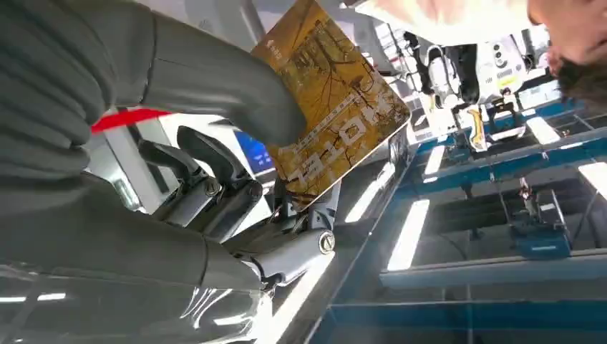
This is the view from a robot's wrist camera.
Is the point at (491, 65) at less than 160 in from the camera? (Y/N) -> Y
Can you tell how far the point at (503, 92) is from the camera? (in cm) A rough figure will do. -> 179 cm
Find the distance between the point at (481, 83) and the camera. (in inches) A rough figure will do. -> 69 in
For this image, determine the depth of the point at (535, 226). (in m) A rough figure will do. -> 1.83 m
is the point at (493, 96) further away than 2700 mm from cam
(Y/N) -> N
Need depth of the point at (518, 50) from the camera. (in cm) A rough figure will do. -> 176 cm
